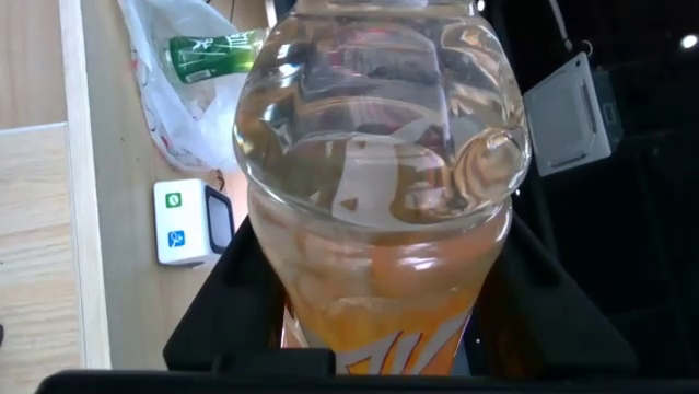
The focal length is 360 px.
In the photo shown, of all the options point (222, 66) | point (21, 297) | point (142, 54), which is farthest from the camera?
point (222, 66)

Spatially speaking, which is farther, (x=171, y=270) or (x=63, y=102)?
(x=171, y=270)

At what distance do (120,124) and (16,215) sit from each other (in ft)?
0.42

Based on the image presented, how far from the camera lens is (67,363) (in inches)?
11.04

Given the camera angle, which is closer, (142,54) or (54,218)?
(54,218)

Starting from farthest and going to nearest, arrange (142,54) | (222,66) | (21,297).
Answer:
(222,66) → (142,54) → (21,297)

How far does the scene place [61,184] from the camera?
30.0 centimetres

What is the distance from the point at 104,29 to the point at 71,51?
8.1 centimetres

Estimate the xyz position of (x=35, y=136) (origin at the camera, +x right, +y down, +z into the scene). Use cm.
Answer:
(-27.2, -5.3, 30.6)

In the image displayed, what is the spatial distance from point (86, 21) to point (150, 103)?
94mm

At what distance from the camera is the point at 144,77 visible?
39.7cm

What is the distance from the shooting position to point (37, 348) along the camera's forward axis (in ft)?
0.92

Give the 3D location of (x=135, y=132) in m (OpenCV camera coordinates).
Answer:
(-0.243, -0.072, 0.402)

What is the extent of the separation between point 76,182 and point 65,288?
0.288 ft

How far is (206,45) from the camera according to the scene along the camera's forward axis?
535 millimetres

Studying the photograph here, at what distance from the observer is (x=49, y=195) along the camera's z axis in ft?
0.98

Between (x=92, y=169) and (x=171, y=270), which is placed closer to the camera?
(x=92, y=169)

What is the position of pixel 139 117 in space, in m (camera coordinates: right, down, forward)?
(-0.249, -0.094, 0.420)

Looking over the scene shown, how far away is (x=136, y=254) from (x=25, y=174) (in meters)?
0.11

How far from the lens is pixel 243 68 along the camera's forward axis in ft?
1.82

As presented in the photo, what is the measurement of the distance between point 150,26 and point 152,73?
0.480 feet

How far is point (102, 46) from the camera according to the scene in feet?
1.23

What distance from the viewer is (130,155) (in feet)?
1.26
